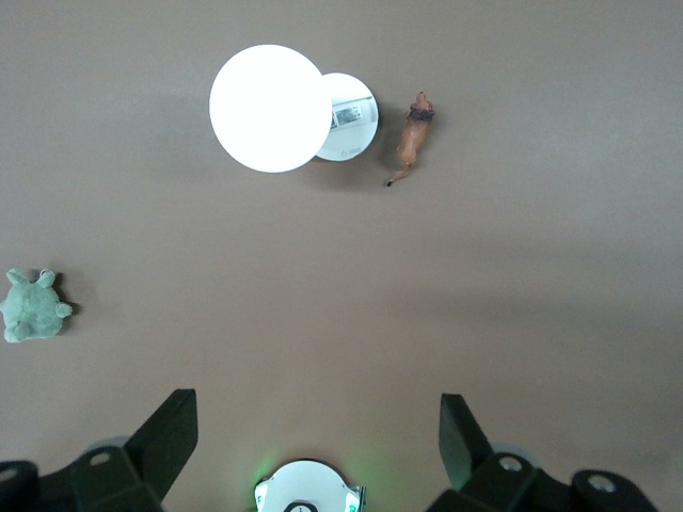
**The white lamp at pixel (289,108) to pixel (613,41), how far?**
48 centimetres

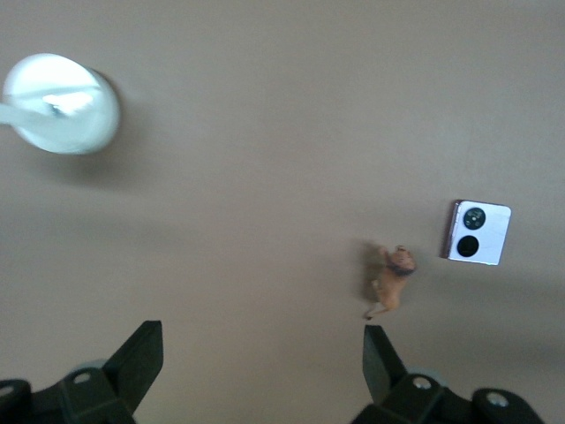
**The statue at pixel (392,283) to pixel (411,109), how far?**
23 centimetres

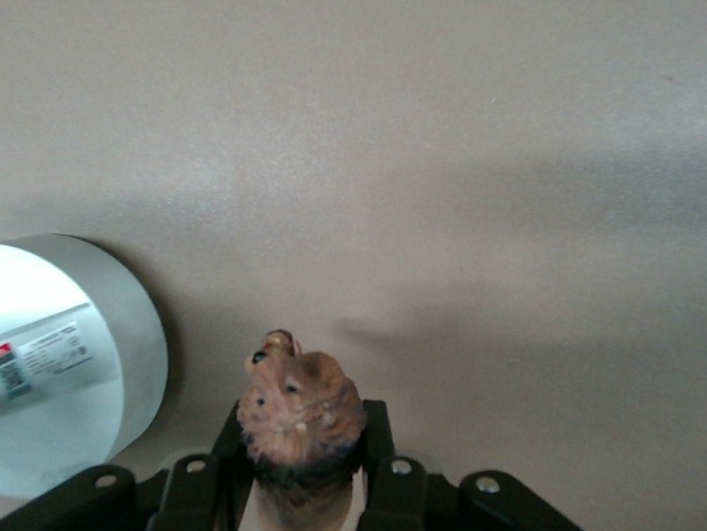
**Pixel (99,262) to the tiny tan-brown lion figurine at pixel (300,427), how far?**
15 centimetres

